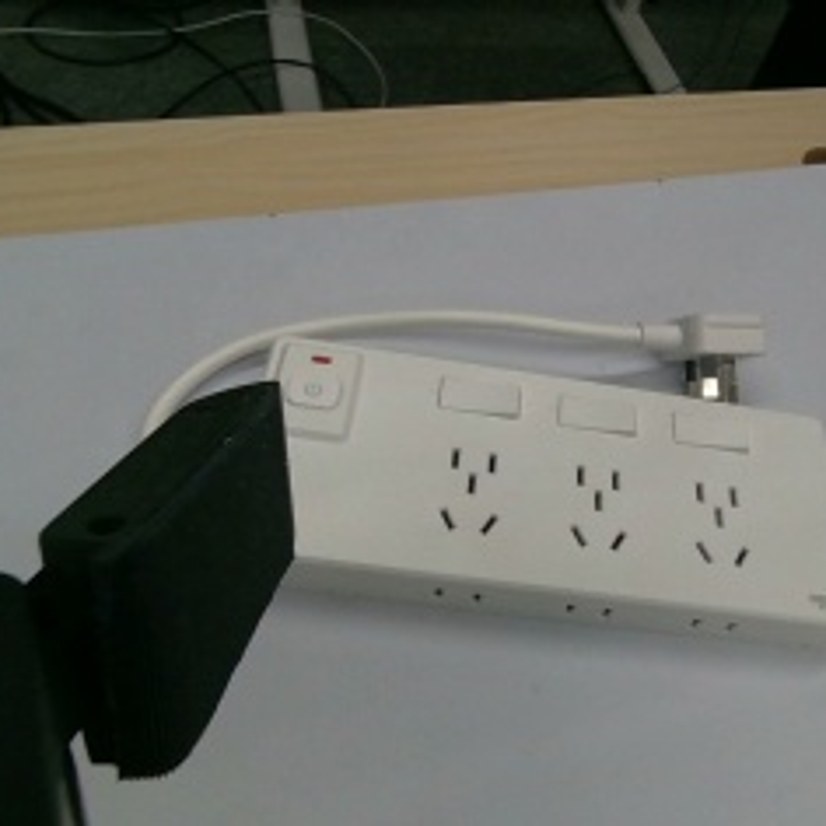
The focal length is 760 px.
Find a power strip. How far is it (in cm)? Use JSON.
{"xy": [509, 491], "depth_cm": 25.8}
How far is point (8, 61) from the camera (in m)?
1.25
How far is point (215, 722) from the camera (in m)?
0.23
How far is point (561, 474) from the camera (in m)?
0.27
